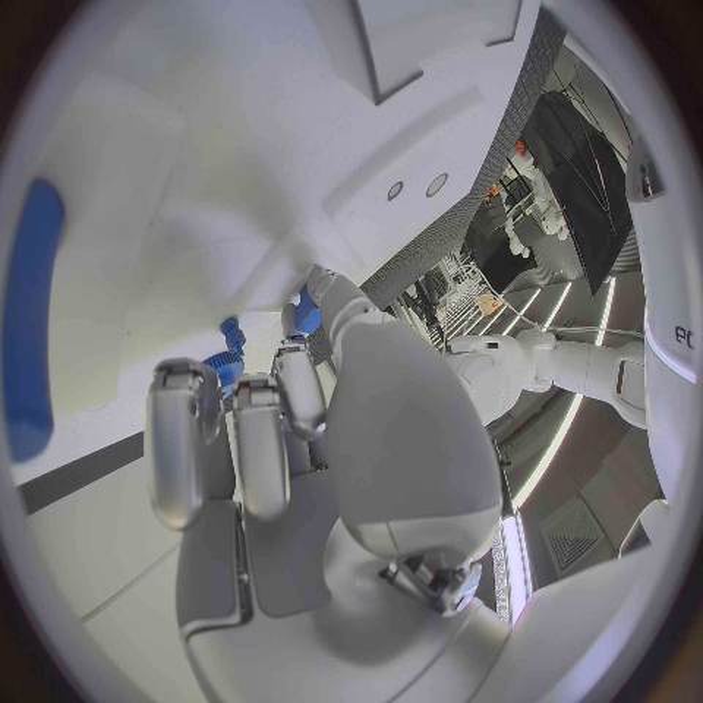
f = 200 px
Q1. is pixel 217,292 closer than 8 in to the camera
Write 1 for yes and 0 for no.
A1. 1

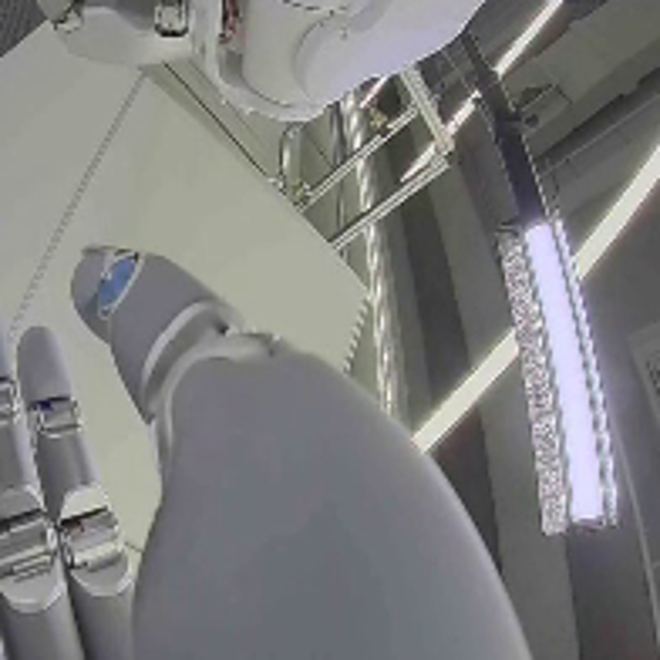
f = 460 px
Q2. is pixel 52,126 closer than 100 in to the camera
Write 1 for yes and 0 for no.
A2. 1

